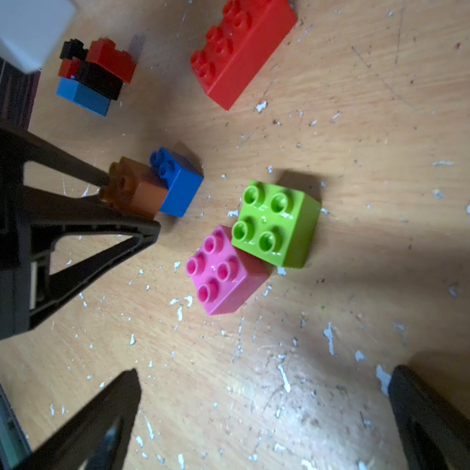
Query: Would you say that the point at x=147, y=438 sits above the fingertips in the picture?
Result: No.
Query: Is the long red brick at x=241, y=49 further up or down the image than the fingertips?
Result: Up.
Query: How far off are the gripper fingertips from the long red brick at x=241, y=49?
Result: Approximately 157 mm.
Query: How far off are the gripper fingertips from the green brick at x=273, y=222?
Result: Approximately 59 mm.
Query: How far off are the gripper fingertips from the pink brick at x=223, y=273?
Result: Approximately 48 mm.
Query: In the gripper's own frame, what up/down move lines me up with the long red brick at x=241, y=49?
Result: 108 mm up.
